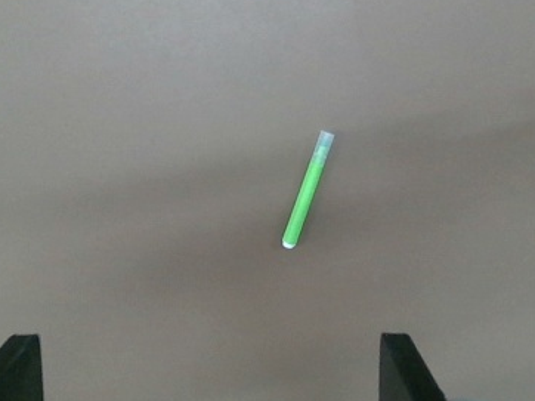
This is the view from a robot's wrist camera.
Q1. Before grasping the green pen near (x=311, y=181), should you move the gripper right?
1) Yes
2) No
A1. 1)

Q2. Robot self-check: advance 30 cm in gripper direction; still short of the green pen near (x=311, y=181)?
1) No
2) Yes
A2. 2)

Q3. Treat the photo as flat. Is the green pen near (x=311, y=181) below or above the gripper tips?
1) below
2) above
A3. 2)

